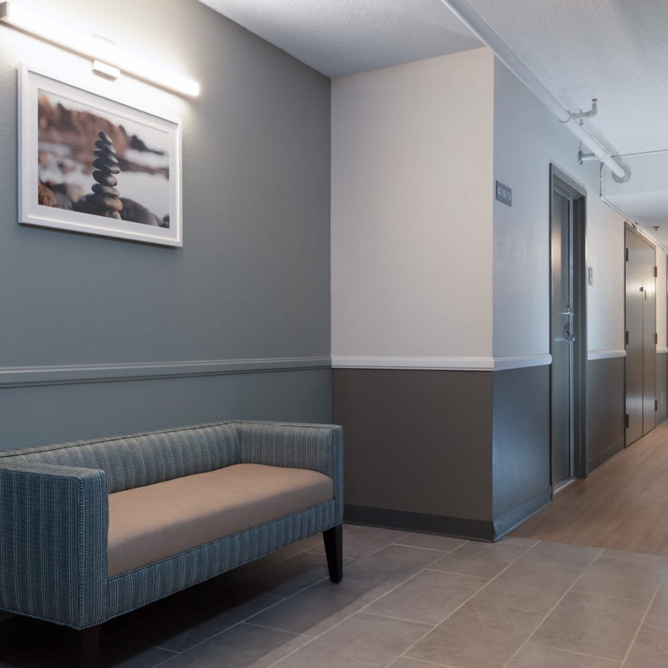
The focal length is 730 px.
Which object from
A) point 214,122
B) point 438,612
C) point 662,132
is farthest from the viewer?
point 662,132

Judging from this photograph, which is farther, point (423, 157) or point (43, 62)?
point (423, 157)

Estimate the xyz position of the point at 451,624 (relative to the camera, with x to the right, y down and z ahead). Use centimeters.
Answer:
(44, 109, 275)

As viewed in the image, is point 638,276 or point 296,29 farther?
point 638,276

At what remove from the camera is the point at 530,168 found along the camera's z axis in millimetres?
4602

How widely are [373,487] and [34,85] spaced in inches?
109

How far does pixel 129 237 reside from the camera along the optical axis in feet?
10.0

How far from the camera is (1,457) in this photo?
2.41 metres

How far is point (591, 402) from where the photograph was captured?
5992 millimetres

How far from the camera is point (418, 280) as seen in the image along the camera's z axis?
422 cm

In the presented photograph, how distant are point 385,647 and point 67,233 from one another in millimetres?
1930

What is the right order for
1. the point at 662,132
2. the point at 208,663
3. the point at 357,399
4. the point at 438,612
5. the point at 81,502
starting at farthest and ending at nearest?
the point at 662,132 → the point at 357,399 → the point at 438,612 → the point at 208,663 → the point at 81,502

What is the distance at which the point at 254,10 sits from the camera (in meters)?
3.56

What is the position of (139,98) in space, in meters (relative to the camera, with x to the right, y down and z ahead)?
(-0.84, -1.02, 3.15)

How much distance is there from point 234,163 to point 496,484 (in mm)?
2211

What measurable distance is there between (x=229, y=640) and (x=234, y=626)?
0.13m

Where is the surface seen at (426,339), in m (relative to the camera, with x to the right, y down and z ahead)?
(0.53, 0.03, 4.19)

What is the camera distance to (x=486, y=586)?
3.20 meters

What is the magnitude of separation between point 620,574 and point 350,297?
211cm

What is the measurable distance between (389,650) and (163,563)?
0.84 m

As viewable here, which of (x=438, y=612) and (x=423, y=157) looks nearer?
(x=438, y=612)

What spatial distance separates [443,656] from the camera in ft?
8.13

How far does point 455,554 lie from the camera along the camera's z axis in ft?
12.2
